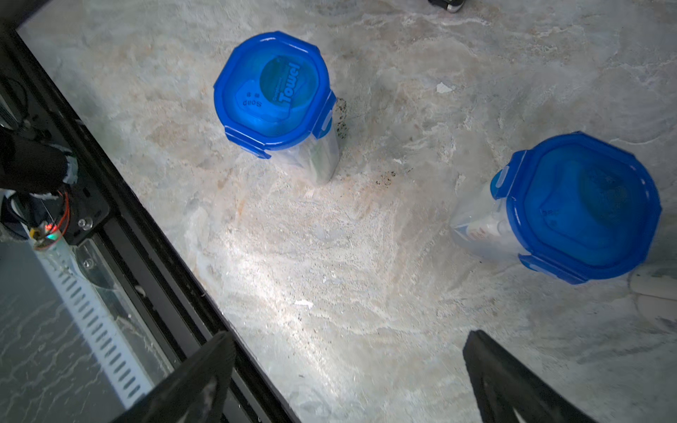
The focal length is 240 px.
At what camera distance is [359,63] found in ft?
1.113

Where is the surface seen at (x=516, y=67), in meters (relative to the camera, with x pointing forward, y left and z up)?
(0.324, -0.234, 0.181)

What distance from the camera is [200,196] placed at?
324mm

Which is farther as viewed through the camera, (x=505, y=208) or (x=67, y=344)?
(x=67, y=344)

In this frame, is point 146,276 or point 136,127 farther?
point 136,127

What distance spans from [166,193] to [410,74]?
1.224 ft

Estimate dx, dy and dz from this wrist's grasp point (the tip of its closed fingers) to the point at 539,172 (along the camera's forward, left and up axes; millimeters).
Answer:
(63, -129, 73)

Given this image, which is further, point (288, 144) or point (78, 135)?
point (78, 135)

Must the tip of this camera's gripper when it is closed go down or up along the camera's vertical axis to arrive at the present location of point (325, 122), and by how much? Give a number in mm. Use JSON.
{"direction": "up", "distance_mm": 114}

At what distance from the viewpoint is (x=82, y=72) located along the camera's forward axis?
36.6 cm

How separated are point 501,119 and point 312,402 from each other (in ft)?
1.334

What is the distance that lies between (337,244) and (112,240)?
307 millimetres

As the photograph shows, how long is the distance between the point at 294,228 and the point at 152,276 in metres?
0.196

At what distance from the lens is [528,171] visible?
15.7cm

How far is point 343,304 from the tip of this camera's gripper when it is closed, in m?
0.206

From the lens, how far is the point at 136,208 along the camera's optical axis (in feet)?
1.087

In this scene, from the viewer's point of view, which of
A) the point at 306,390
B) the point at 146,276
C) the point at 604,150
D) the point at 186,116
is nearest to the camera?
the point at 604,150

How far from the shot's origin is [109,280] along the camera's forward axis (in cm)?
31.0

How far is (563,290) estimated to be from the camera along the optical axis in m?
0.280

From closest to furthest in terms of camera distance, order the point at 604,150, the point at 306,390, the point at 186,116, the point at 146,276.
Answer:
the point at 604,150, the point at 306,390, the point at 146,276, the point at 186,116

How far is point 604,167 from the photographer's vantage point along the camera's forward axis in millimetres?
154

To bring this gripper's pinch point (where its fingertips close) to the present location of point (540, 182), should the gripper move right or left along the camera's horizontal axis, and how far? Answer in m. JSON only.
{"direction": "right", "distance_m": 0.128}

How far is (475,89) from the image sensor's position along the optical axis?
323 mm

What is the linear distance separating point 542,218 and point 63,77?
63.3cm

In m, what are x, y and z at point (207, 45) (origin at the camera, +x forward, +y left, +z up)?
(0.362, 0.210, 0.233)

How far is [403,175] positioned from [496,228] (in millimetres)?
147

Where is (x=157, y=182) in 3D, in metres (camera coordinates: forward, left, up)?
(0.331, 0.262, 0.034)
